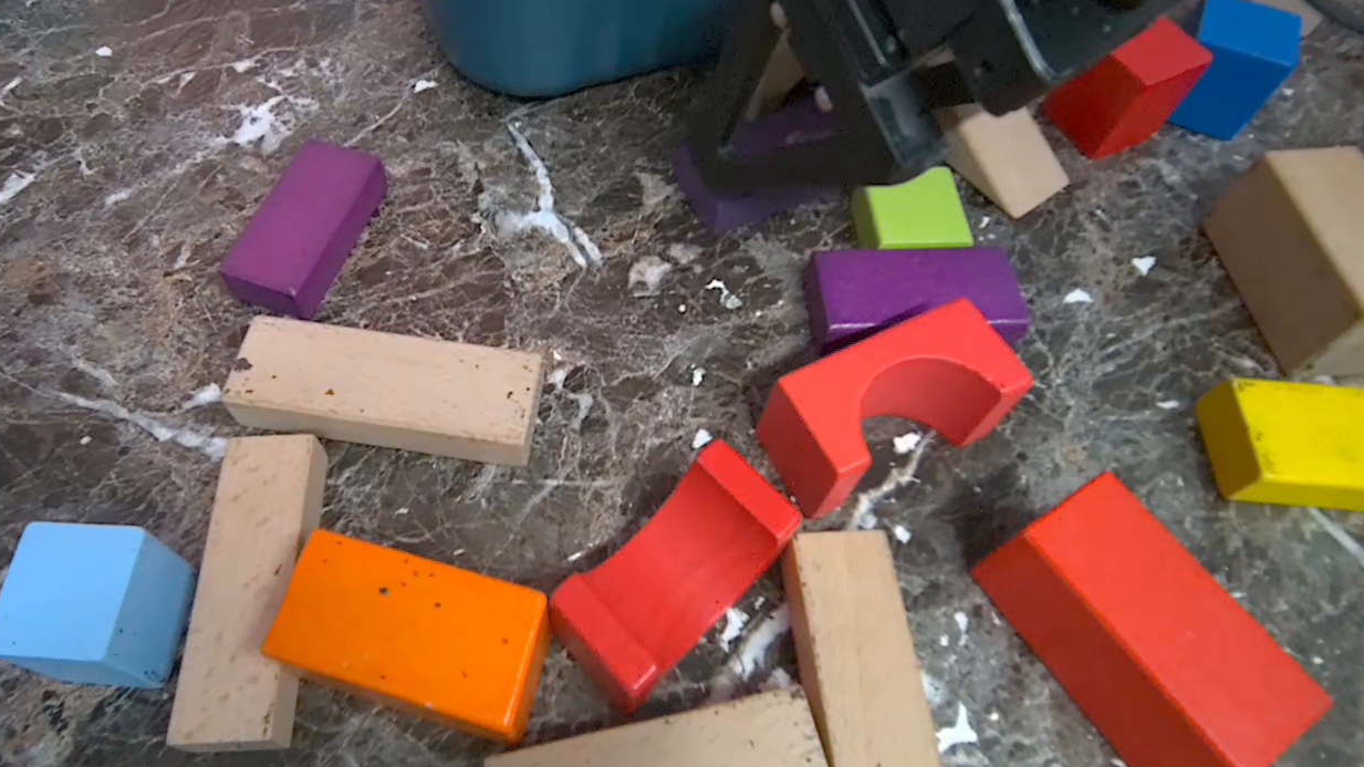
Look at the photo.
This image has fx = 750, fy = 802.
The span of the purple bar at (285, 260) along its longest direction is 6.1 centimeters.
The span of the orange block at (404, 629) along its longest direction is 6.0 centimeters.
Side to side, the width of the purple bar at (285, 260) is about 3.2 centimeters.
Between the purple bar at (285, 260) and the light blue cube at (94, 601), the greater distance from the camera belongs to the purple bar.
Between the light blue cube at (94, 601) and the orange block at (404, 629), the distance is 7.1 centimeters.
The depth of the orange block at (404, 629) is 16.6 centimeters.
